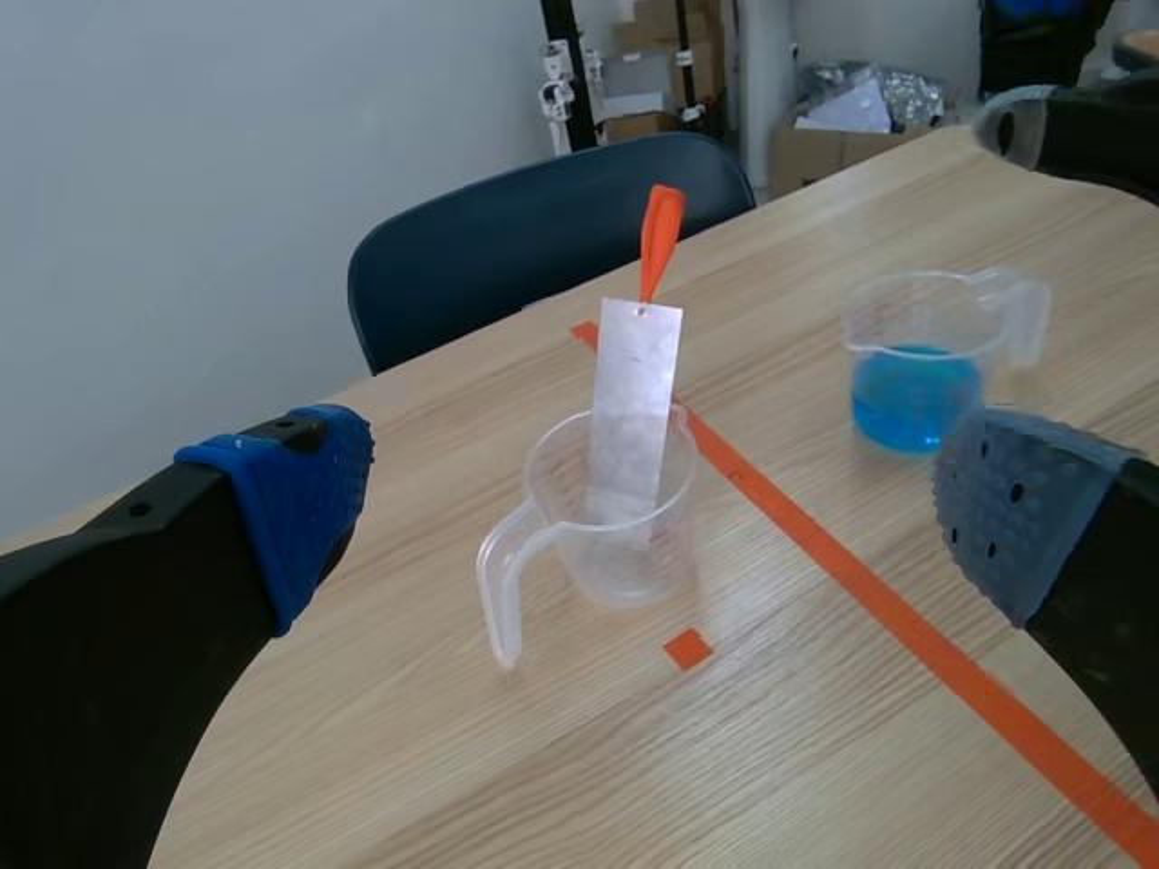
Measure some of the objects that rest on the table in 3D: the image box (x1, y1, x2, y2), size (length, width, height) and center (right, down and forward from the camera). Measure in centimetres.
- clear plastic measuring cup: [476, 407, 699, 668], [13.0, 9.4, 8.7], [1.4, 6.4, 38.6] cm

